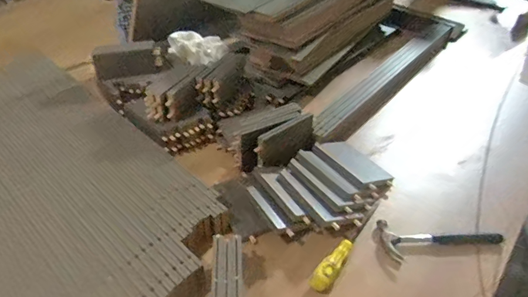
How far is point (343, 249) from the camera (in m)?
0.71
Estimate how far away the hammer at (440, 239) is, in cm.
73.9
